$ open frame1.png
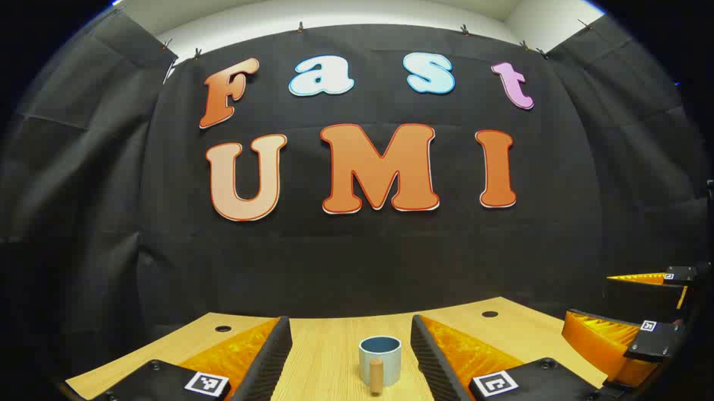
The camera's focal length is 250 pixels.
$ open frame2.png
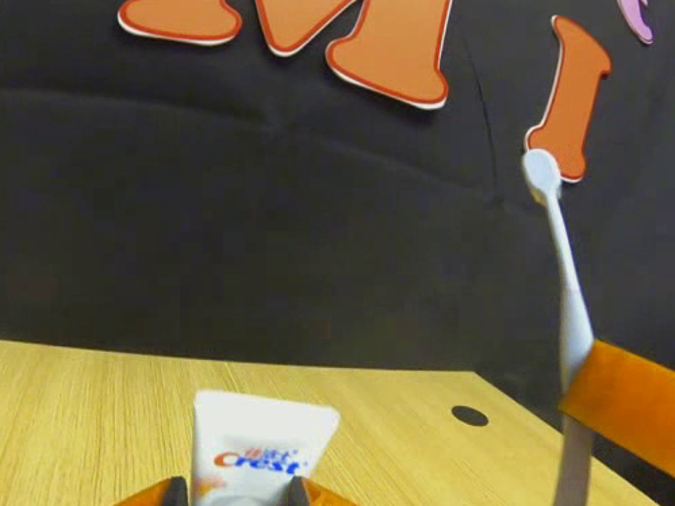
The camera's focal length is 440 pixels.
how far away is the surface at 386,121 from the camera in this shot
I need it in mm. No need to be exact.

426 millimetres

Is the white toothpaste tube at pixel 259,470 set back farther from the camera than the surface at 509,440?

no

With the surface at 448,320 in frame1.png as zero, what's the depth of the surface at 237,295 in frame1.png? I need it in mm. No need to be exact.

93 millimetres

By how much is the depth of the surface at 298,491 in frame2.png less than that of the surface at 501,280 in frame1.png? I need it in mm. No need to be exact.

555 millimetres

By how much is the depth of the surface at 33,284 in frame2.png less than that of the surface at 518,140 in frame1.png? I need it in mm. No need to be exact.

374 millimetres

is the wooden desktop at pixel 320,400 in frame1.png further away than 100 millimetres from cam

yes

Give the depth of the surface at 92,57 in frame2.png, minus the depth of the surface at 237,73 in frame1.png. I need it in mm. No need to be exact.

-432 millimetres

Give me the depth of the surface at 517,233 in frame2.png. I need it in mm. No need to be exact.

558 millimetres

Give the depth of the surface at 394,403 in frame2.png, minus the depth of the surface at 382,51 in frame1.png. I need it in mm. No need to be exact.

-295 millimetres

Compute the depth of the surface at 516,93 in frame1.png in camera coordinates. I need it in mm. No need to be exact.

702 millimetres

